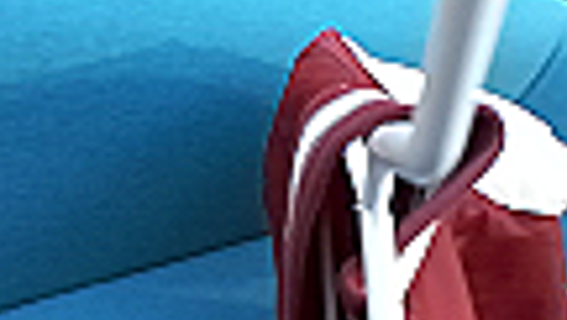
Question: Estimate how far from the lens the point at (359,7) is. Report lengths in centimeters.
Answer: 45.1

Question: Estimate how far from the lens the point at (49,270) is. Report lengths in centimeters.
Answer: 43.2

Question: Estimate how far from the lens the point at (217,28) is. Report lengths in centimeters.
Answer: 36.8

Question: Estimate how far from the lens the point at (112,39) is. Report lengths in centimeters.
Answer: 31.8

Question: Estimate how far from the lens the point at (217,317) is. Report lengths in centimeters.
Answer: 54.9

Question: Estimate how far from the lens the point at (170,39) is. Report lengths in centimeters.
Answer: 34.6

